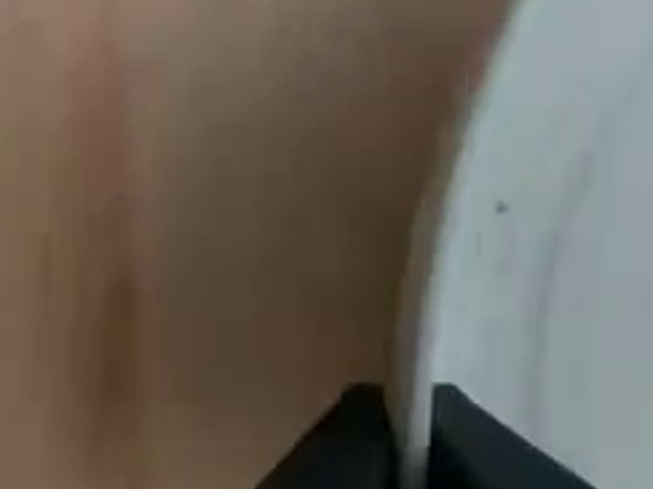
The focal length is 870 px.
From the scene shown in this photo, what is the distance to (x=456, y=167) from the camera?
0.098 m

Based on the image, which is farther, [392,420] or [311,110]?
[311,110]

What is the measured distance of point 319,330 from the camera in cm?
13.1

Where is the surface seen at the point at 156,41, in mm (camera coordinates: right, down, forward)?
(-23, -28, 121)

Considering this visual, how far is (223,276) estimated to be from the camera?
125mm

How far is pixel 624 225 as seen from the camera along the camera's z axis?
0.443ft

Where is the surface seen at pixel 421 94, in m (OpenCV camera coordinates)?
(0.015, -0.023, 0.135)

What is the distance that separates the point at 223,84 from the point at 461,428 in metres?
0.062

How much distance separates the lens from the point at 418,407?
0.310 feet

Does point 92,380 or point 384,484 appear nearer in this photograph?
point 384,484

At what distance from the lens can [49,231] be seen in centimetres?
11.7

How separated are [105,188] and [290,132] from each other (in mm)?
28

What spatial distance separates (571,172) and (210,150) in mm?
53

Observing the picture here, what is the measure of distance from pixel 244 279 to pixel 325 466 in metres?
0.050

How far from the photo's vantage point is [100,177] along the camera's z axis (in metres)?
0.119

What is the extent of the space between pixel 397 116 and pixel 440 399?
0.051 m

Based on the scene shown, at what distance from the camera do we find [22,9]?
11.5 centimetres

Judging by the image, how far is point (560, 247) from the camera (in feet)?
0.429

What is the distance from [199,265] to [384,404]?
39mm

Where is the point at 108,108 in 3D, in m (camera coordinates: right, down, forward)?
(-0.030, -0.018, 0.119)
